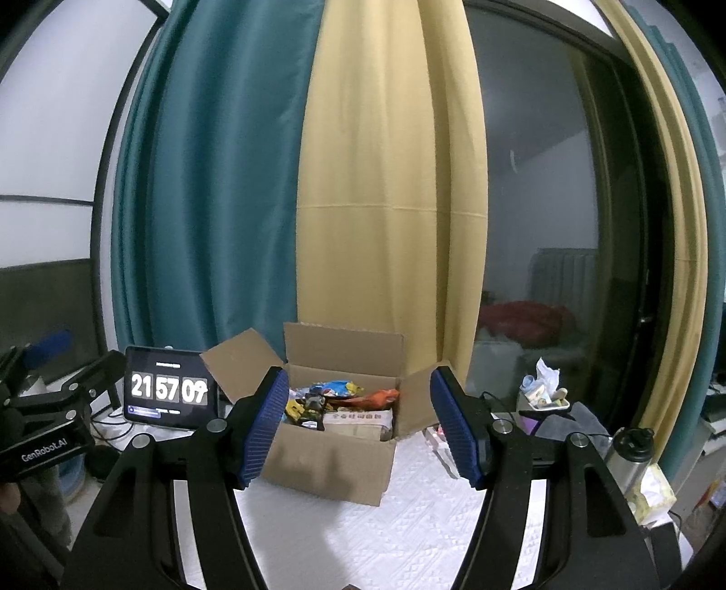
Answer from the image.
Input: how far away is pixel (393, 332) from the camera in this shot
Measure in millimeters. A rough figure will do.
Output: About 568 millimetres.
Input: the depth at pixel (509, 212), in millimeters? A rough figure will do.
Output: About 865 millimetres.
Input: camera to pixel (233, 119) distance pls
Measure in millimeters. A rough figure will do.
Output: About 439 millimetres.
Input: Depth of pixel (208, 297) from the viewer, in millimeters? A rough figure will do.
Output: About 567 millimetres.
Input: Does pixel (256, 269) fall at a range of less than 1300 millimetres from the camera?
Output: Yes.
